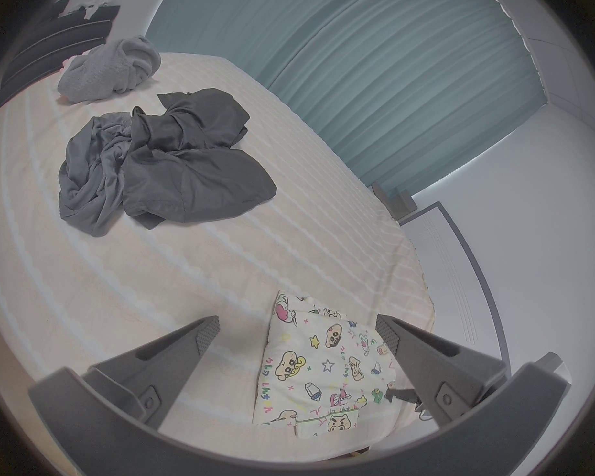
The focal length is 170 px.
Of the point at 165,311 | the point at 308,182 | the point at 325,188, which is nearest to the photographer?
the point at 165,311

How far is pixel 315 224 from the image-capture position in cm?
48.2

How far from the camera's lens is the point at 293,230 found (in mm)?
405

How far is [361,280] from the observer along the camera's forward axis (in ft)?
1.71

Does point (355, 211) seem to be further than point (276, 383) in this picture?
Yes

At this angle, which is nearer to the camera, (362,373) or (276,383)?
(276,383)

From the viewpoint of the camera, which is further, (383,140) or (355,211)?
(383,140)

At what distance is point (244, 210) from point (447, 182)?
184.6cm

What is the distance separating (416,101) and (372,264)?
1.40 metres

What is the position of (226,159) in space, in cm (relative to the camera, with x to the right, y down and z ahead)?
(-13.2, -14.5, 27.8)

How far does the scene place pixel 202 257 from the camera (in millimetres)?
234

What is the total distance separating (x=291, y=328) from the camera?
9.79 inches

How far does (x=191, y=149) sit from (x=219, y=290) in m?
0.25

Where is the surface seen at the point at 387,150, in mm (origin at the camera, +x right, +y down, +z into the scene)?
(808, -781, 1292)

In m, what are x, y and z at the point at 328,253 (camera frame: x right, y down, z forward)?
(0.086, 0.043, 0.462)

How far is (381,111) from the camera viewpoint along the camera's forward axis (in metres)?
1.06

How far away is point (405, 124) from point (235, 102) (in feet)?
4.78

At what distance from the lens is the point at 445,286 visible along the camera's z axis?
0.82 meters

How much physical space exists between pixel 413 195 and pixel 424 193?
119 mm

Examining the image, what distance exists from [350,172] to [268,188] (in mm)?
959

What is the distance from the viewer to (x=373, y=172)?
1.48 meters

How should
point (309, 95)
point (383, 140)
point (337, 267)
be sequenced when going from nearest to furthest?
point (337, 267) < point (309, 95) < point (383, 140)

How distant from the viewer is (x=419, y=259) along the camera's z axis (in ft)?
3.55
